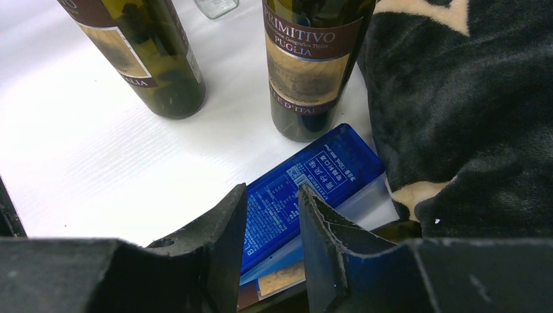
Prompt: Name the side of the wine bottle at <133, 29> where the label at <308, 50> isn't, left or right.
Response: Left

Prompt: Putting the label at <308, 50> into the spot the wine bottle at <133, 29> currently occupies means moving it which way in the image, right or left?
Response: Left

